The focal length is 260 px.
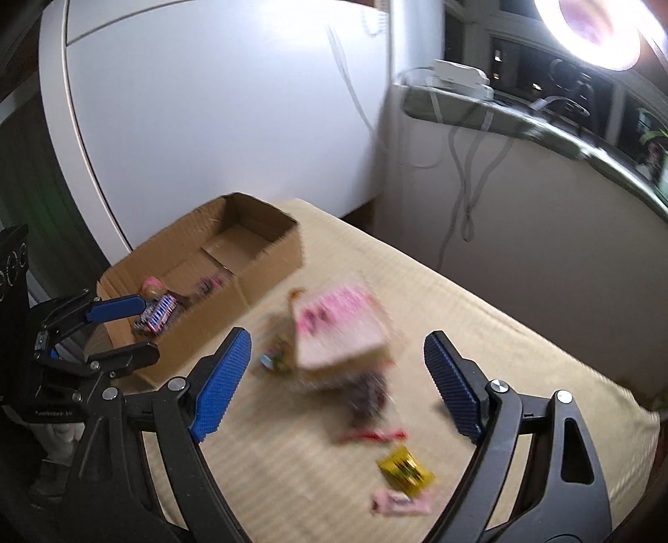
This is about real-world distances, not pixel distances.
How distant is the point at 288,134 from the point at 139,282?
0.345 meters

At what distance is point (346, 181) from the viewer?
0.586m

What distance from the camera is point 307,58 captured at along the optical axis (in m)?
0.338

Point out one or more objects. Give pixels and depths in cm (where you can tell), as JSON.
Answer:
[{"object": "big pink-labelled pack", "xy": [338, 329], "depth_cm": 20.6}, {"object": "cardboard box", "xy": [217, 233], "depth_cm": 37.9}, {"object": "small pink candy", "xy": [400, 505]}, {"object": "yellow wrapper", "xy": [405, 465], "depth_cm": 15.5}]

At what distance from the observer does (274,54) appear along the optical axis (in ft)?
0.972

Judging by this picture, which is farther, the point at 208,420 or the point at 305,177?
the point at 305,177

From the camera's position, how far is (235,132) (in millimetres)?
335

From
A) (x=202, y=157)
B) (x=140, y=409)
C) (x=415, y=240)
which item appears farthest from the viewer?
(x=415, y=240)

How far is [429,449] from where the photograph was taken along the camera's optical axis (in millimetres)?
168

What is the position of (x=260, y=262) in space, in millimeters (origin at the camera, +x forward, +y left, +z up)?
(259, 78, 1)

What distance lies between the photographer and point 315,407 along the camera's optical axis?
20.4cm

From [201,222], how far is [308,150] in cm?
24.3

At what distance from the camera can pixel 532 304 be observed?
49.9cm

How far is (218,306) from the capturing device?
0.770 feet

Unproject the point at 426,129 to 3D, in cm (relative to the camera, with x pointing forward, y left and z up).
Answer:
(50.6, -20.8, 30.7)

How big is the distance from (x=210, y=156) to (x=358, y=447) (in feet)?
1.328

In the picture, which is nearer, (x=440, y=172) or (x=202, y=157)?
(x=202, y=157)

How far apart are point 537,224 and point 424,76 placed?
433 millimetres
